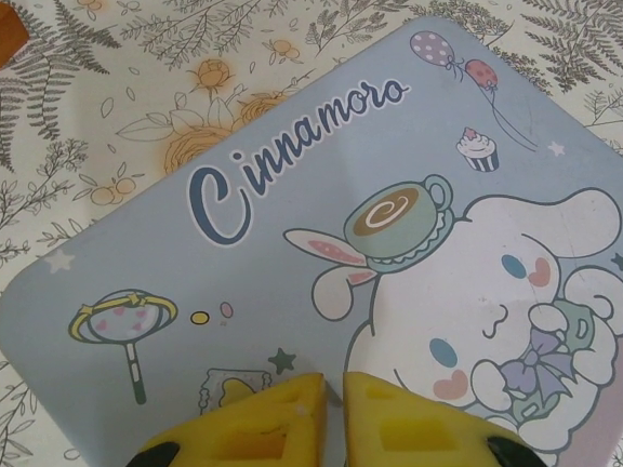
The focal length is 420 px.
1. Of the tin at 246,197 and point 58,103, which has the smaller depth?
tin at 246,197
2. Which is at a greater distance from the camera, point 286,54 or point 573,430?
point 286,54
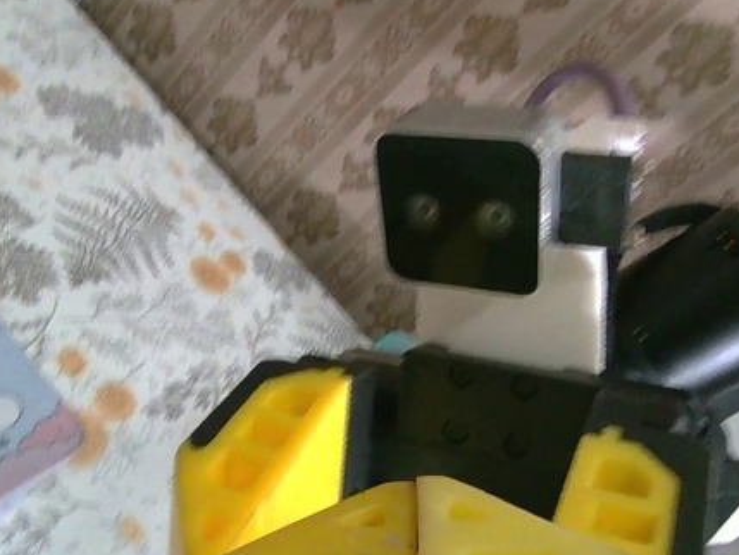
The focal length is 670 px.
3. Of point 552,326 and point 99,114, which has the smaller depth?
point 552,326
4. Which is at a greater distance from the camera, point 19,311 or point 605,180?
point 19,311
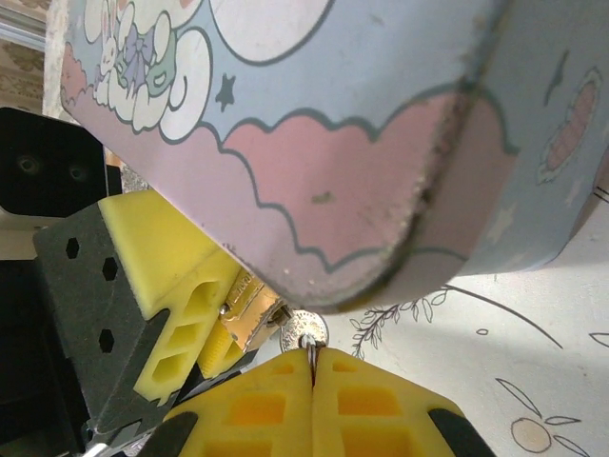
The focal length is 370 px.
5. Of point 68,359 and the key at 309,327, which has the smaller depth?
point 68,359
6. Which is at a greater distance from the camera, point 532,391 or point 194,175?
point 532,391
